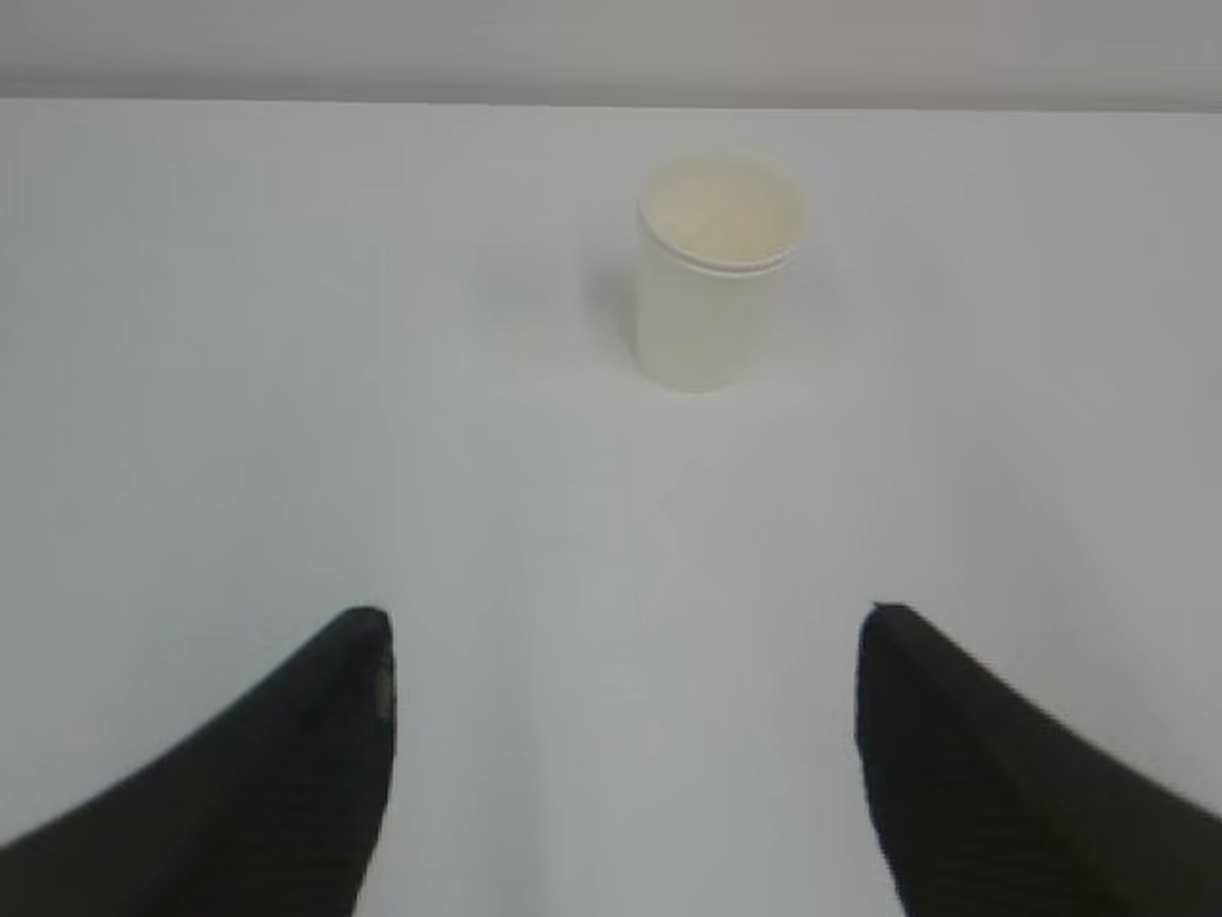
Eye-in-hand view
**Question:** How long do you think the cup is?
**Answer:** Tip to tip, the cup measures about 10.2 cm.

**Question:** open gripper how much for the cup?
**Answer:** To grasp the cup, the gripper must open about 5.9 cm.

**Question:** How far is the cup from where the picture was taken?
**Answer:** The distance from the camera to the cup is 42.2 cm.

